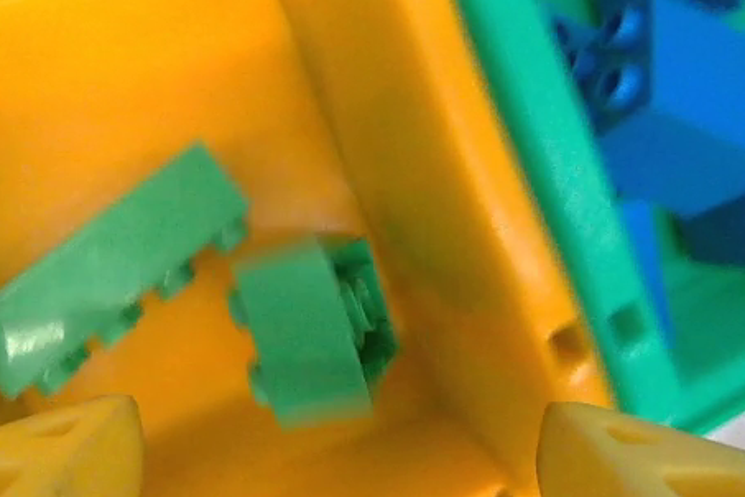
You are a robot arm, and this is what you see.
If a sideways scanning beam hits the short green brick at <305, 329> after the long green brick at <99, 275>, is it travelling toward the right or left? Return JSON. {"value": "right"}
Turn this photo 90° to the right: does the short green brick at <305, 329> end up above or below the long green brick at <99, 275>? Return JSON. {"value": "below"}
